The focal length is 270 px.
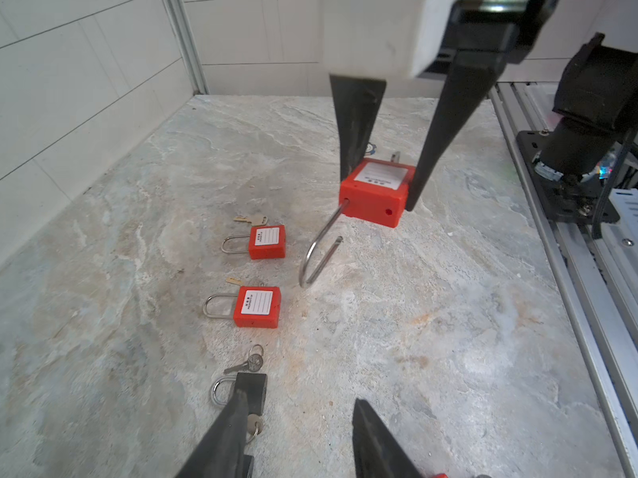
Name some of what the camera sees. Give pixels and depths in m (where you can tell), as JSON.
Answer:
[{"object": "black padlock", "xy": [255, 383], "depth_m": 0.236}, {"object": "key", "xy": [396, 156]}]

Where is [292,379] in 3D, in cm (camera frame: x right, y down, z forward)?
(-2.6, 12.6, 24.8)

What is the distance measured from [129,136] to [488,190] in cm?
70.4

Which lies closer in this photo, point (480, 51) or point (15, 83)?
point (480, 51)

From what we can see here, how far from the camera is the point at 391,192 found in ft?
0.521

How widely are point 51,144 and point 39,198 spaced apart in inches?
3.52

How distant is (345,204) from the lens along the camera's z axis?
170 mm

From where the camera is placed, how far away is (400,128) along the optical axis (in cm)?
54.4

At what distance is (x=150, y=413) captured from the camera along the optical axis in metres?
0.230

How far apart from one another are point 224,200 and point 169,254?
117 mm

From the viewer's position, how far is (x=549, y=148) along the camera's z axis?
40.3 cm

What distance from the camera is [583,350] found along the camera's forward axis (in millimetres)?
263

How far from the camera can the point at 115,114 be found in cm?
53.9

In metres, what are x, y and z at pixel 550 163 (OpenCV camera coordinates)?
(0.319, -0.096, 0.405)

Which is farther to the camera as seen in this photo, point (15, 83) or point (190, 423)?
point (15, 83)

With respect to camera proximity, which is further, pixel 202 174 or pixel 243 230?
pixel 202 174

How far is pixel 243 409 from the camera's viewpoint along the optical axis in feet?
0.263

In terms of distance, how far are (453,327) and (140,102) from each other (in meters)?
0.731
